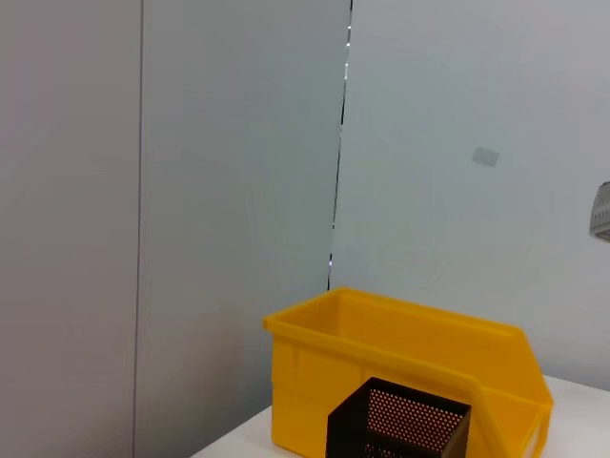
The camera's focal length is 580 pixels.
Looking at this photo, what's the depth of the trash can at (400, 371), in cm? 42.7 cm
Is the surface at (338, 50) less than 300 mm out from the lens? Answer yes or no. no
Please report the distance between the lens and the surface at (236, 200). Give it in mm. 603 mm
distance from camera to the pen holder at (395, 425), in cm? 40.6 cm
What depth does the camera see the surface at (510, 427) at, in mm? 510 mm
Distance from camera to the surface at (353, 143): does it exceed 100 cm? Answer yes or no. no
